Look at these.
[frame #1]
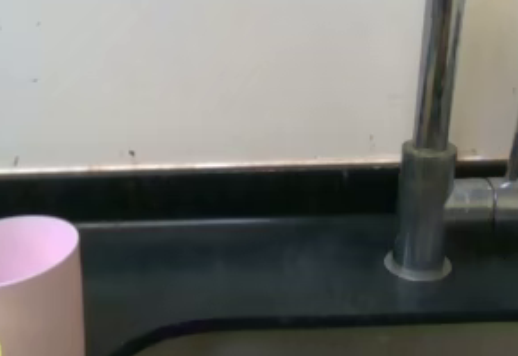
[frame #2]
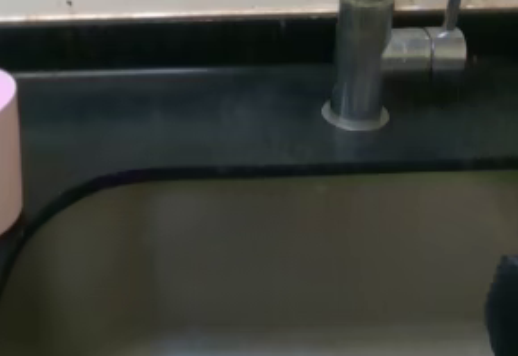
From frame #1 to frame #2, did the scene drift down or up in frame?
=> up
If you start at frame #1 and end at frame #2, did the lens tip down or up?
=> down
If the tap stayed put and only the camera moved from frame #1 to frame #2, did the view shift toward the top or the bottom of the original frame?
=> the bottom
